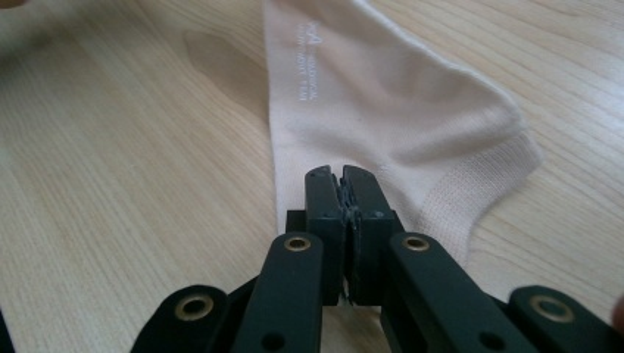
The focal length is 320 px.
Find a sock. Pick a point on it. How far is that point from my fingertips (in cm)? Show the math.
Where the fingertips would meet: at (336, 194), depth ≈ 11.2 cm
Sock: at (380, 108), depth ≈ 11.8 cm
Forward = object depth - fingertip depth = 11.8 - 11.2 = 0.6 cm
Right of the fingertips ≈ 1.7 cm
Down from the fingertips ≈ -3.2 cm
Distance = sqrt(forward^2 + right^2 + down^2) = sqrt(0.6^2 + 1.7^2 + (-3.2)^2) = 3.7 cm
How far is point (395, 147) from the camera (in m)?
0.105
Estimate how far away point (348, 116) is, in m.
0.121
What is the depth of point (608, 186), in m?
0.107
